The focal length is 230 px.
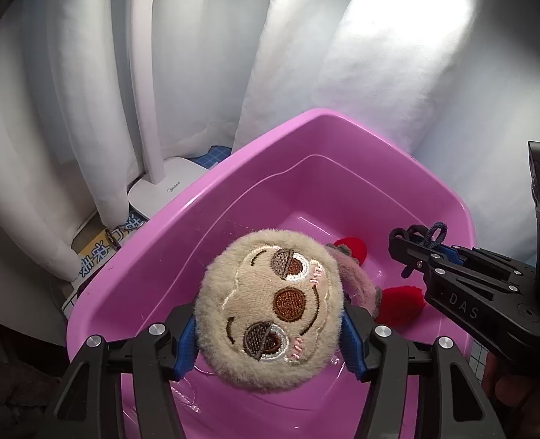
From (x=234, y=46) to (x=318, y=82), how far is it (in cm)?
16.5

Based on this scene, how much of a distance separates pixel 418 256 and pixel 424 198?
0.525 feet

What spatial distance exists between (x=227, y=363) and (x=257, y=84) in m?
0.320

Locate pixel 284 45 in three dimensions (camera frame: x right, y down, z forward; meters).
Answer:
(0.020, -0.234, 0.239)

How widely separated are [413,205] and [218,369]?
0.984 ft

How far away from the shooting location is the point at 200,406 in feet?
0.650

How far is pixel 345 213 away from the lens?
0.340 metres

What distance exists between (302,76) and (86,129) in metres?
0.291

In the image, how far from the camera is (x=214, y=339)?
2.99 inches

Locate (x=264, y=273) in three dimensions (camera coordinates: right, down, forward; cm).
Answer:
(-0.2, 2.1, 8.8)

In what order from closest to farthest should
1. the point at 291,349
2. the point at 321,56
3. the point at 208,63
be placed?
the point at 291,349, the point at 321,56, the point at 208,63

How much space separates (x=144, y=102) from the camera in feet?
0.777

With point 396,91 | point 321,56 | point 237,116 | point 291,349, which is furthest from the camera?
point 237,116

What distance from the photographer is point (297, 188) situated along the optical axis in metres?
0.334

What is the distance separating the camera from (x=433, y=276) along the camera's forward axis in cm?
10.0

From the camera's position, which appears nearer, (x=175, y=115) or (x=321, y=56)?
(x=321, y=56)

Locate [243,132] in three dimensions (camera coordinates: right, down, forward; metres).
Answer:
(-0.043, -0.139, 0.346)

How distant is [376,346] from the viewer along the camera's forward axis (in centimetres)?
6.7

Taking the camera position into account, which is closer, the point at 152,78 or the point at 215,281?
the point at 215,281

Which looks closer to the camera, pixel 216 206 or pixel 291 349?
pixel 291 349

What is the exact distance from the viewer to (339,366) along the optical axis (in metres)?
0.255

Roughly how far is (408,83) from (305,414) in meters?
0.412

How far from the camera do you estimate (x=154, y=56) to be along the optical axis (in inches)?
8.00
